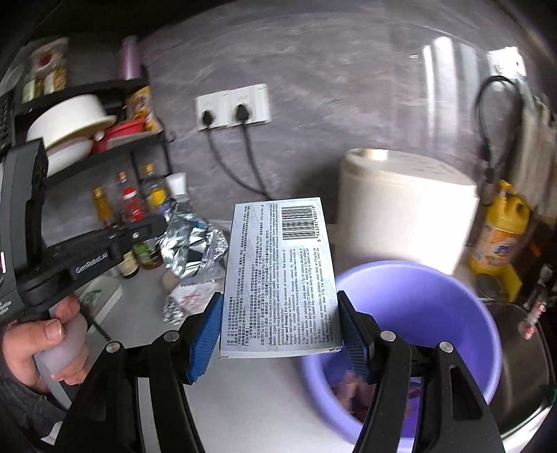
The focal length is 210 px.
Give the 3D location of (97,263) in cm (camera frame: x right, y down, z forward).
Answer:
(-10.4, 1.4, 8.9)

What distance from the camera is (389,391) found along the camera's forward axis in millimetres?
45

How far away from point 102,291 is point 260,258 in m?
0.518

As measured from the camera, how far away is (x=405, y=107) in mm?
308

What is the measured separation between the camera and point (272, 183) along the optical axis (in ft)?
1.576

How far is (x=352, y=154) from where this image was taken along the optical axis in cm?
27.5

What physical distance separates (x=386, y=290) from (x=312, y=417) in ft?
0.632

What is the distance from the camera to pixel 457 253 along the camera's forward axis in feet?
0.710

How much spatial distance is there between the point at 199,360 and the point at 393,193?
0.737ft

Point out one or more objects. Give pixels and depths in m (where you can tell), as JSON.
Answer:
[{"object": "cream cylindrical appliance", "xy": [407, 206], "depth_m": 0.201}, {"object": "yellow bottle", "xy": [501, 227]}, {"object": "purple basin", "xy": [453, 296], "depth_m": 0.172}, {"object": "medicine box", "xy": [279, 279], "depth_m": 0.116}, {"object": "tabletop", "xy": [244, 390], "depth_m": 0.246}, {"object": "paper scrap", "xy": [190, 296], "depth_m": 0.363}]

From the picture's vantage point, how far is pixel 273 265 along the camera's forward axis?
0.122m

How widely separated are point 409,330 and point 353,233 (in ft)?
0.508

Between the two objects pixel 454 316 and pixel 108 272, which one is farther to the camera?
pixel 108 272

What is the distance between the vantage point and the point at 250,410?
22.0 centimetres

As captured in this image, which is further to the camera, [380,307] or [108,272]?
[108,272]

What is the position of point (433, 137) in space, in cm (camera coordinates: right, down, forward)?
(32.0, -20.9, 31.6)

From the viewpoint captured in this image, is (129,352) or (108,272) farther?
(108,272)

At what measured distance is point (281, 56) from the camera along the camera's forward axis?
317 millimetres
